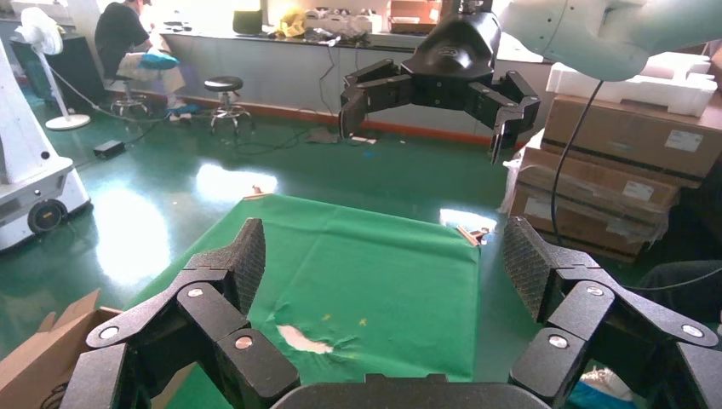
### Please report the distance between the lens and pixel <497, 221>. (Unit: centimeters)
Close to 213.5 centimeters.

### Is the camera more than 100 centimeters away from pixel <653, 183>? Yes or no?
Yes

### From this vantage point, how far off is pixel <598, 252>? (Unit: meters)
Roughly 1.856 meters.

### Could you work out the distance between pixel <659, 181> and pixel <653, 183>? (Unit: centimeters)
Roughly 2.9 centimeters in a straight line.

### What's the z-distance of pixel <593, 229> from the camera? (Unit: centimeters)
That's 181.0 centimeters.

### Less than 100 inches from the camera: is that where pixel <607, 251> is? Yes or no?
Yes

